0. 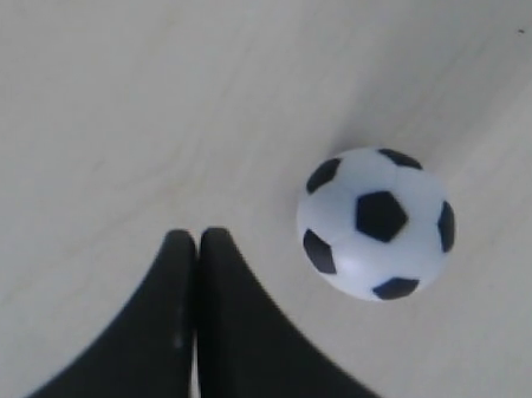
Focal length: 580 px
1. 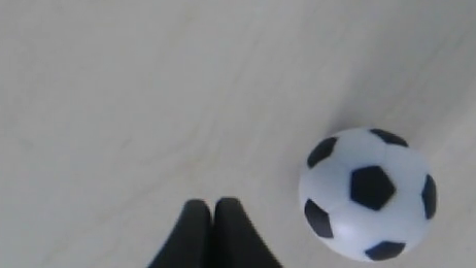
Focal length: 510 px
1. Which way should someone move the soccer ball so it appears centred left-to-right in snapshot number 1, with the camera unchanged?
left
